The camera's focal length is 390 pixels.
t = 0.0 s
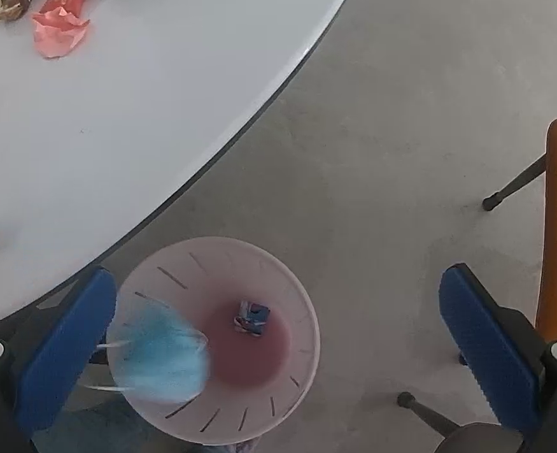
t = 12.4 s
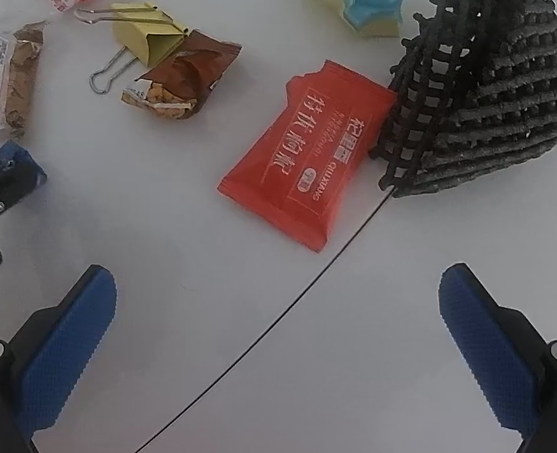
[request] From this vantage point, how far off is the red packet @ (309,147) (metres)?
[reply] 0.166 meters
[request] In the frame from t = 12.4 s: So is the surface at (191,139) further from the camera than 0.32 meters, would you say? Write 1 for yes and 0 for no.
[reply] 0
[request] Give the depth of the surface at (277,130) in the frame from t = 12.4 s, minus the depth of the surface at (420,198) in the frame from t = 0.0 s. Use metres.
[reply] -0.830 meters
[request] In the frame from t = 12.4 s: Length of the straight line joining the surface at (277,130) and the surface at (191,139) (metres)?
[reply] 0.056 meters
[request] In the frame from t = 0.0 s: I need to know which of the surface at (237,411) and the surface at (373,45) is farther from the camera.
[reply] the surface at (373,45)
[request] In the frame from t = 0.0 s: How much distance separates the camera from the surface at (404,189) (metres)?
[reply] 1.009 meters
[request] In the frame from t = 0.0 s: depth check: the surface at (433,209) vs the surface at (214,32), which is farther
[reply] the surface at (433,209)
